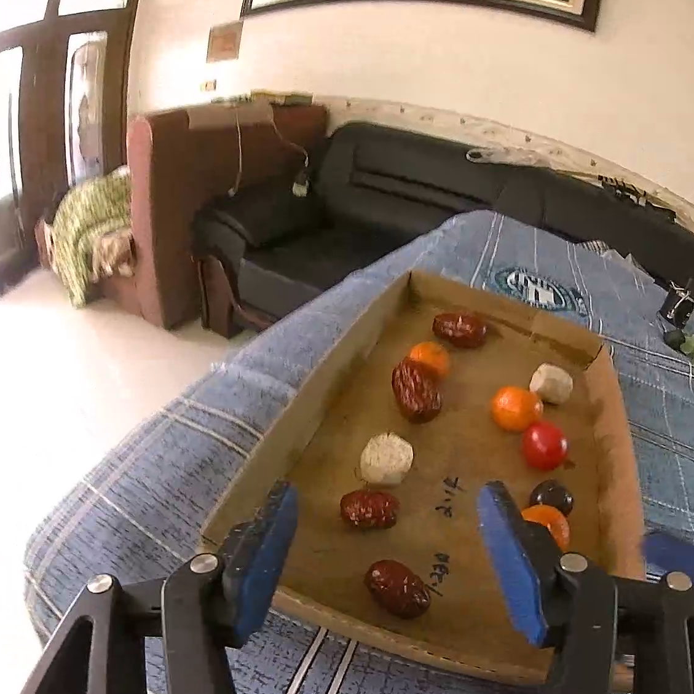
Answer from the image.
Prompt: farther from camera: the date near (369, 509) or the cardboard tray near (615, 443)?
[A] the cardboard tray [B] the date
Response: [A]

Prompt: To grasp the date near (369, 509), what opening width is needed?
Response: 0.8 inches

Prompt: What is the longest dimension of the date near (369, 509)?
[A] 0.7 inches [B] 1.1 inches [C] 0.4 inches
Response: [B]

